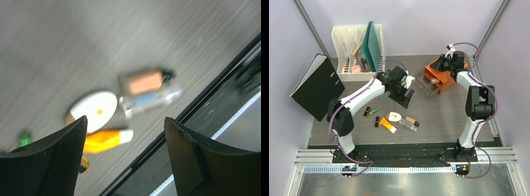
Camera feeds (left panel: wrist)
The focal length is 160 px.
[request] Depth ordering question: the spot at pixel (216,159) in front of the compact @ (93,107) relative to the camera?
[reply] yes
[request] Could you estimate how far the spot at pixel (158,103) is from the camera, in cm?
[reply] 29.4 cm
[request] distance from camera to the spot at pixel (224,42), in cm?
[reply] 33.6 cm
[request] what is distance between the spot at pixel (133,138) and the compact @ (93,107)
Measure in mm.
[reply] 129 mm
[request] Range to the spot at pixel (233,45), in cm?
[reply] 34.7 cm
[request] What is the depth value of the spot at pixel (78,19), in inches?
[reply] 9.4 in
